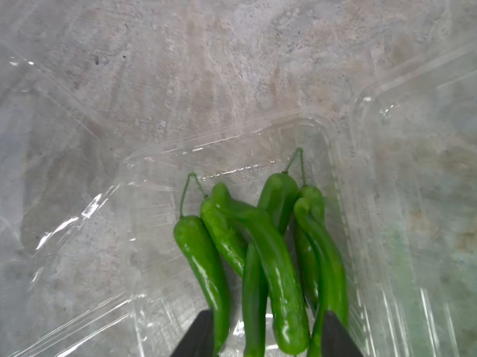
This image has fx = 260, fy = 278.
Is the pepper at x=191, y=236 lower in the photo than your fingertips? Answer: No.
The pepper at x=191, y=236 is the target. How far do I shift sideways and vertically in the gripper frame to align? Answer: The sideways and vertical offset from the gripper's axis to the pepper at x=191, y=236 is 5.7 centimetres left and 2.4 centimetres down.
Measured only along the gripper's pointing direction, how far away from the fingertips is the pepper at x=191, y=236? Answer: Projected onto the approach axis, the distance from the fingertips to the pepper at x=191, y=236 comes to 7.8 centimetres.
